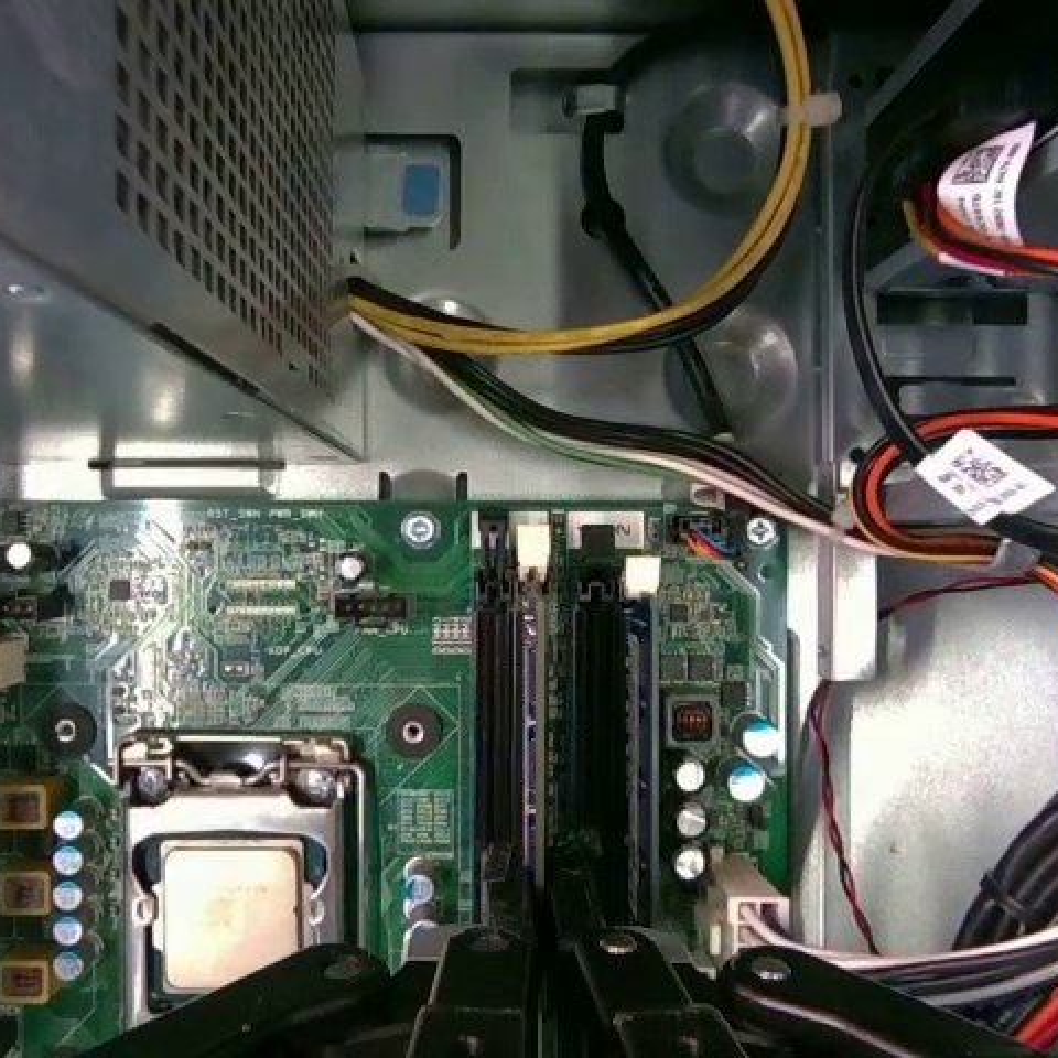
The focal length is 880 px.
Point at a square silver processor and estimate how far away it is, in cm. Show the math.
Location: (232, 898)
Opposite edges: (157, 915), (303, 915)
Size in the image = 303 - 157 = 146 px
True size ≈ 3.0 cm
Distance = focal length × true size / size in the image = 880 × 3.0 / 146 = 18.1 cm
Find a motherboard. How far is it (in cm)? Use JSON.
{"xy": [120, 754], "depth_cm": 18.3}
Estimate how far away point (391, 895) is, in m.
0.185
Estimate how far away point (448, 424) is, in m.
0.197
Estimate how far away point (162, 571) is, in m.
0.188
